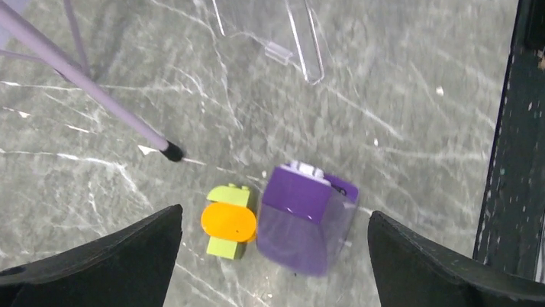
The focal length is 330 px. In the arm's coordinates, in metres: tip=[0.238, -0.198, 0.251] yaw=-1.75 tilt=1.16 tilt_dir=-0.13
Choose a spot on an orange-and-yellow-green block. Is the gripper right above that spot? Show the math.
Orange-and-yellow-green block: at (228, 221)
Spot straight below the gripper: (291, 232)
Gap right in the image ≈ -0.085 m
Gap up in the image ≈ 0.026 m
Image right, in the arm's axes = (cos(yaw), sin(yaw)) = (cos(-1.75), sin(-1.75)) = (-0.178, -0.984)
Image up, in the arm's axes = (-sin(yaw), cos(yaw)) = (0.984, -0.178)
Move = gap right · image right + gap up · image up = -0.085 · (-0.178, -0.984) + 0.026 · (0.984, -0.178) = (0.041, 0.079) m
Goal = tip + move = (0.238, -0.198) + (0.041, 0.079) = (0.279, -0.119) m
Distance to move = √(0.041² + 0.079²) = 0.089 m
Lined up (within 0.02 m)? 0.089 ≥ 0.02, so no
